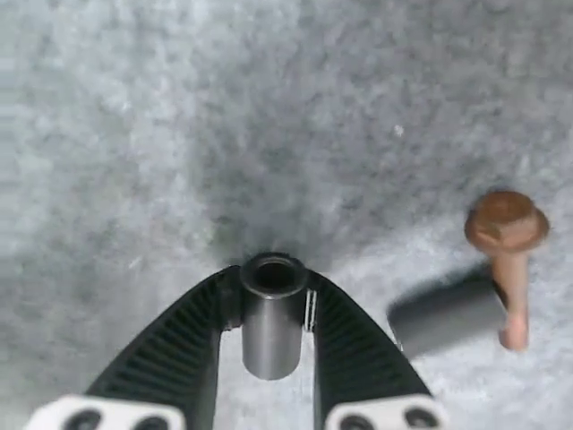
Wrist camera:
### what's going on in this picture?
a gripper's two dark fingers are around a grey metal cylinder with a hole in its end, with another grey cylinder and a copper-coloured bolt off to the right on a mottled grey surface.

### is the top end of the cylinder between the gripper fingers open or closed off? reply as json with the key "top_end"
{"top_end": "open"}

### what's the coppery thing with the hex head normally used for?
fastening parts together

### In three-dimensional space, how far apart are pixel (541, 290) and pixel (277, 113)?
0.115 m

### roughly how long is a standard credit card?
a standard credit card is about 8.6 cm long.

